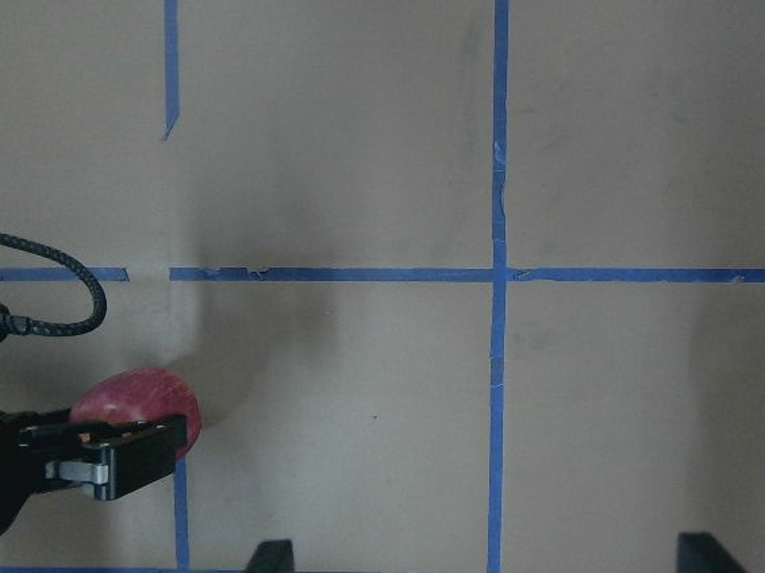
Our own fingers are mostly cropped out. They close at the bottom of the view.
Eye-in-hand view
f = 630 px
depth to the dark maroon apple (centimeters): 41.0
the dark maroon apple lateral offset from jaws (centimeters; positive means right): -20.1
